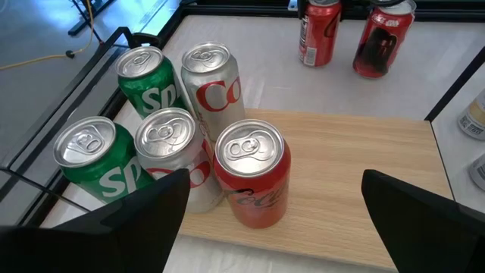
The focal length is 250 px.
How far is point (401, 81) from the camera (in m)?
0.455
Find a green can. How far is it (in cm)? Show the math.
Position in the image: (148, 83)
Edge pixels: (122, 90), (175, 74)
Size in pixels = sqrt((175 - 122)^2 + (90 - 74)^2) = 55 px
True size ≈ 6.2 cm
Depth = focal length * true size / size in pixels = 250 * 6.2 / 55 = 28.2 cm
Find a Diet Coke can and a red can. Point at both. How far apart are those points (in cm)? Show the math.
Diet Coke can: at (211, 80), depth ≈ 25.9 cm
Red can: at (253, 155), depth ≈ 19.0 cm
Offset in the image plane ≈ 8.6 cm
Depth offset = 25.9 - 19.0 = 6.9 cm
Straight-line distance = sqrt(offset in the image plane^2 + depth offset^2) = sqrt(8.6^2 + 6.9^2) = 11.0 cm
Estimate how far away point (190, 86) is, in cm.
26.8
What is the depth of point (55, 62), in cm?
248.9
